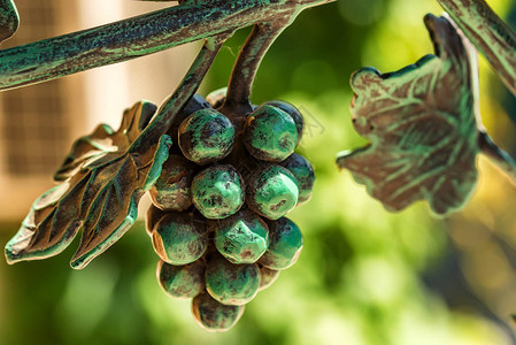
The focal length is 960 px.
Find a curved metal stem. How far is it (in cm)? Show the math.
Location: (251, 64)
Edge pixels: (229, 112), (286, 16)
Size in pixels = sqrt((286 - 229)^2 + (112 - 16)^2) = 112 px
Physical size ≈ 5.5 cm
Depth = focal length * physical size / size in pixels = 960 * 5.5 / 112 = 47.1 cm
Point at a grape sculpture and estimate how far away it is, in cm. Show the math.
Location: (229, 205)
Edge pixels: (203, 327), (254, 106)
Size in pixels = sqrt((254 - 203)^2 + (327 - 106)^2) = 227 px
Physical size ≈ 10.8 cm
Depth = focal length * physical size / size in pixels = 960 * 10.8 / 227 = 45.7 cm
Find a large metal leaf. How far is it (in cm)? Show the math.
Location: (418, 128)
Edge pixels: (402, 208), (441, 17)
Size in pixels = sqrt((441 - 402)^2 + (208 - 17)^2) = 195 px
Physical size ≈ 12.1 cm
Depth = focal length * physical size / size in pixels = 960 * 12.1 / 195 = 59.6 cm
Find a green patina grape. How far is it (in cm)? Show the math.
Location: (270, 133)
Edge pixels: (259, 107), (282, 160)
Size in pixels = sqrt((282 - 259)^2 + (160 - 107)^2) = 58 px
Physical size ≈ 2.7 cm
Depth = focal length * physical size / size in pixels = 960 * 2.7 / 58 = 44.7 cm
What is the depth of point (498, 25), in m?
0.483
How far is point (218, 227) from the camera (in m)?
0.453
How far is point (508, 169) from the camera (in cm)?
57.8
